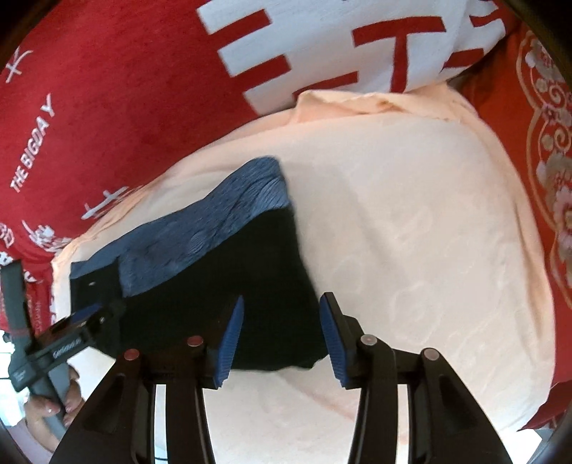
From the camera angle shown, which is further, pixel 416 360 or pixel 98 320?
pixel 98 320

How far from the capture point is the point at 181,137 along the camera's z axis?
21.3 cm

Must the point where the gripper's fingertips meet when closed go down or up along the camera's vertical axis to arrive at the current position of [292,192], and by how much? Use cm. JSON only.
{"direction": "up", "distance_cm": 8.4}

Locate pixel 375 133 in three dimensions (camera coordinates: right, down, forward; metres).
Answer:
(0.096, -0.110, 0.188)

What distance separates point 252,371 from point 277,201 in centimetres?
15.1

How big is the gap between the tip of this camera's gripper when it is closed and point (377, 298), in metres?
0.08

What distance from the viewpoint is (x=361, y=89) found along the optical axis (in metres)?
0.18

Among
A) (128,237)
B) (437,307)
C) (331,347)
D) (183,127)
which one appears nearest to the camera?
(331,347)

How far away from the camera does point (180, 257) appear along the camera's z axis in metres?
0.19

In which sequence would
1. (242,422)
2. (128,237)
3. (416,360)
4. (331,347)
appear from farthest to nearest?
(128,237)
(242,422)
(331,347)
(416,360)

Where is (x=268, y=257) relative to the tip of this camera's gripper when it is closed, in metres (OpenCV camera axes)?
(-0.009, -0.026, 0.027)

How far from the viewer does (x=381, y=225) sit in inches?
6.71

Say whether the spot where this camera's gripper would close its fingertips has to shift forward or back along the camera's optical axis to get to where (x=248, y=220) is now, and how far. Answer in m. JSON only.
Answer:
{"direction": "forward", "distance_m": 0.031}

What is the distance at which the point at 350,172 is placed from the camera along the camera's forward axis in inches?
7.45

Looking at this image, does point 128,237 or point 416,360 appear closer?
point 416,360

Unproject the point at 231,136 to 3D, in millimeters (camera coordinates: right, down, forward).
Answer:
(-57, -123, 230)

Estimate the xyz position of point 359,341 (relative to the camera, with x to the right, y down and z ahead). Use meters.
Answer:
(0.030, 0.037, 0.074)

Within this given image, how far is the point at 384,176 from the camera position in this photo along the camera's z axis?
0.18 meters

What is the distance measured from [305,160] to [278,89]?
0.08 metres

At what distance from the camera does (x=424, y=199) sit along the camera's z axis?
0.16 metres

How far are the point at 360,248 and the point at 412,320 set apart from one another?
74mm

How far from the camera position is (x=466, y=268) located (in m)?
0.14

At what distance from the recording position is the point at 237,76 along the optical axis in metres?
0.15

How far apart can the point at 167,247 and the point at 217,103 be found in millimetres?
157

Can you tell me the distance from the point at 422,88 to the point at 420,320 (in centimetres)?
23.7

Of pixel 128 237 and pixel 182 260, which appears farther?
pixel 128 237

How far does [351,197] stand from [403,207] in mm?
47
